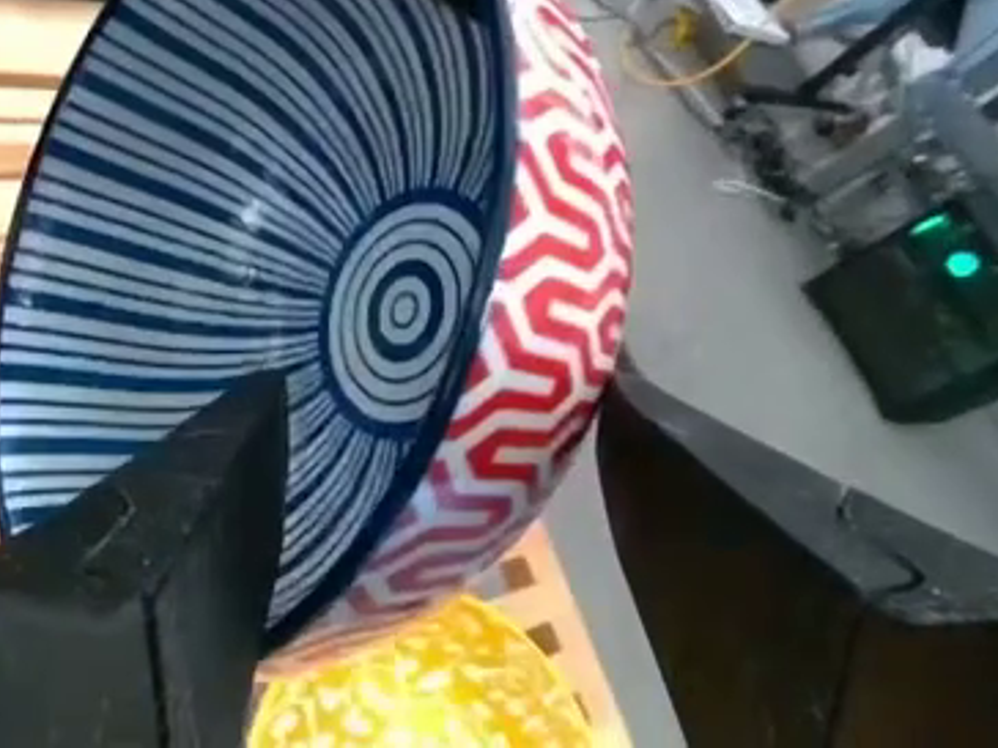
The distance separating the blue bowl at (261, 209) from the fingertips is 7.1 cm.
